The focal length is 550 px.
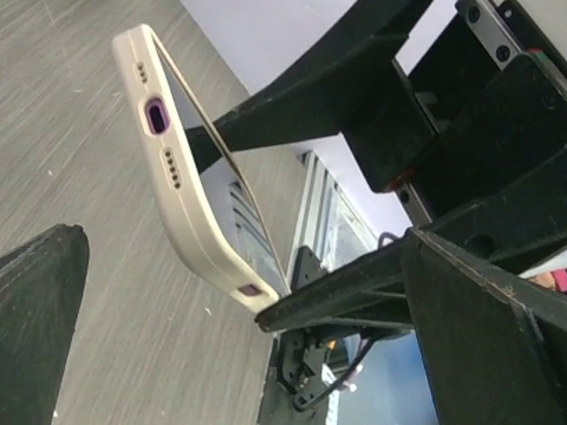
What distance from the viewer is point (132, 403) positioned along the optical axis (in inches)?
15.86

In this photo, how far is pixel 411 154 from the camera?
0.233m

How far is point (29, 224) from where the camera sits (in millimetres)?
379

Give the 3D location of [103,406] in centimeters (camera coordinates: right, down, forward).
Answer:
(-12.5, 13.4, 38.2)

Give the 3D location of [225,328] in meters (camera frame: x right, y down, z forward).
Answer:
(-0.056, 0.110, 0.527)

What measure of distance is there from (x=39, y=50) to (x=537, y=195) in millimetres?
418

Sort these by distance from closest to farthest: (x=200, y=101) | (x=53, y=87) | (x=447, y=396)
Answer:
(x=447, y=396), (x=53, y=87), (x=200, y=101)

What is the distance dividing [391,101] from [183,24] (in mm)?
507

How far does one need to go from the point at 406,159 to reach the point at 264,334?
38.0cm

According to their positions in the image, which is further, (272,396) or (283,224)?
(283,224)

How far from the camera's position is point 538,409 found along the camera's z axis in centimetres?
8.5

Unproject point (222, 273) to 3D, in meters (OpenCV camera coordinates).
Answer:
(-0.016, 0.015, 0.140)

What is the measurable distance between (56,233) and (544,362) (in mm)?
106

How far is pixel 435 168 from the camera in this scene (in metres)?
0.234

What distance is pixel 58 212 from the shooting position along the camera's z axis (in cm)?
40.4

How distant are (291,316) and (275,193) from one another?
527 mm

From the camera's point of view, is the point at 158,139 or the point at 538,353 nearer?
the point at 538,353

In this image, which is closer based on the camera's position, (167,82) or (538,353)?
(538,353)

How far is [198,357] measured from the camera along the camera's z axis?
48.2cm

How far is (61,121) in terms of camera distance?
438 millimetres

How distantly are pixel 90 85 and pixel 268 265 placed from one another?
0.351 meters

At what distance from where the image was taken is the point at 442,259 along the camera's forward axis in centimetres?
12.1

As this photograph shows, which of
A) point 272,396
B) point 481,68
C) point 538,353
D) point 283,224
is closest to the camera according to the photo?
point 538,353
